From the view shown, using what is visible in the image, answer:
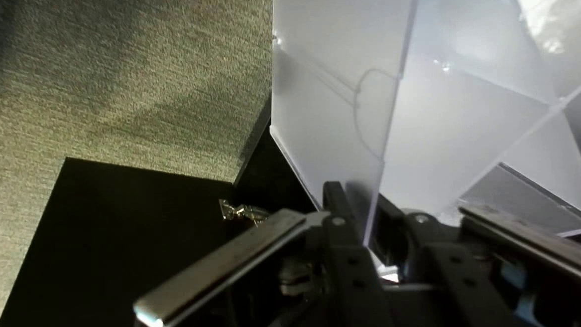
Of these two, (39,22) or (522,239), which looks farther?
(39,22)

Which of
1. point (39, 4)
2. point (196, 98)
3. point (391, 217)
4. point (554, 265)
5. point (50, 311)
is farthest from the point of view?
point (196, 98)

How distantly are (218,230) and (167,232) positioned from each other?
89 millimetres

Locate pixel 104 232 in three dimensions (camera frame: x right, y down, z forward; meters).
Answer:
(-0.284, 0.105, 0.555)

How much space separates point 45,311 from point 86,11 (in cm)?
52.3

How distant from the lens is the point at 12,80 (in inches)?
26.85

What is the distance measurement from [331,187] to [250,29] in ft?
2.237

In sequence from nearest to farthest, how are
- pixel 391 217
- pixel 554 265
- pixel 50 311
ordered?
pixel 554 265
pixel 391 217
pixel 50 311

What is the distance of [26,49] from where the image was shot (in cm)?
66.8

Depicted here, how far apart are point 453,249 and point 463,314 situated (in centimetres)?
2.5

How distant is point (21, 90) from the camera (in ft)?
2.276

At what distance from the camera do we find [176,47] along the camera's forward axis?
2.436ft

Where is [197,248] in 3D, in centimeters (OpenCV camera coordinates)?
(-15.2, 13.8, 59.2)

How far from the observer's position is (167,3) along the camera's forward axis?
704 millimetres

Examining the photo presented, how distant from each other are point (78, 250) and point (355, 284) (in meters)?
0.531

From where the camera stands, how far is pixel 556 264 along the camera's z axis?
9.9 cm

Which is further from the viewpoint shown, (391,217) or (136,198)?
(136,198)

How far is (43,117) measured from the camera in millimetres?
725

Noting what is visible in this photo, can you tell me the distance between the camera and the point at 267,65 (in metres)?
0.812

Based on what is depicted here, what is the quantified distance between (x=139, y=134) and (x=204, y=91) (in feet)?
0.559

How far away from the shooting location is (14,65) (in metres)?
0.673

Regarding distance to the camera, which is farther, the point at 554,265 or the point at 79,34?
the point at 79,34

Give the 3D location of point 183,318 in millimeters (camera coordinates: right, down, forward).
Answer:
(-25, 36, 84)
